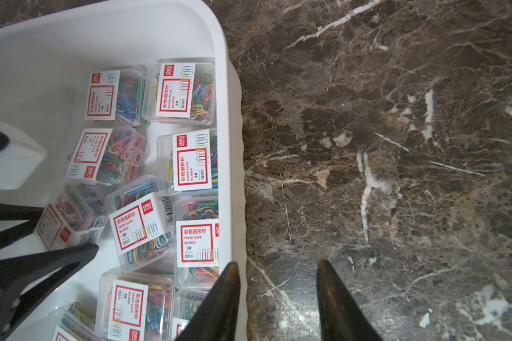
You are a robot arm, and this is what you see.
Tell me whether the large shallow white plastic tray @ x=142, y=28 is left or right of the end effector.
left
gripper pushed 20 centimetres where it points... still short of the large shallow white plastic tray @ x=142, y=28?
no
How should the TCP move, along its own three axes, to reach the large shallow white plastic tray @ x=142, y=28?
left by 11.1 centimetres, up by 10.1 centimetres, forward by 12.8 centimetres
